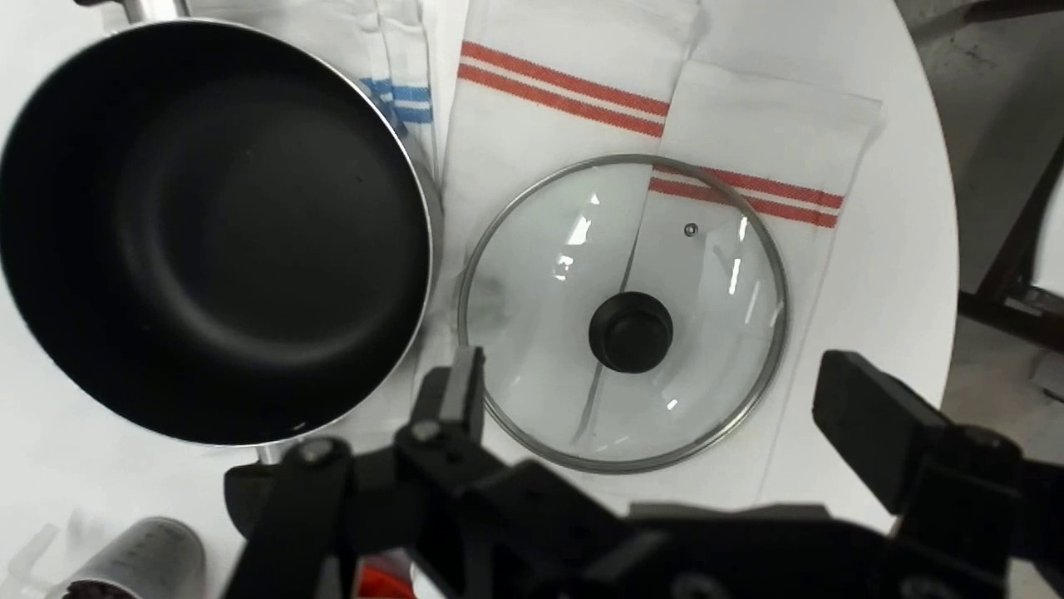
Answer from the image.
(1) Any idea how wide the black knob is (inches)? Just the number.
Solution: 2.3
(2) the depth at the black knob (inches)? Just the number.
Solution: 16.8
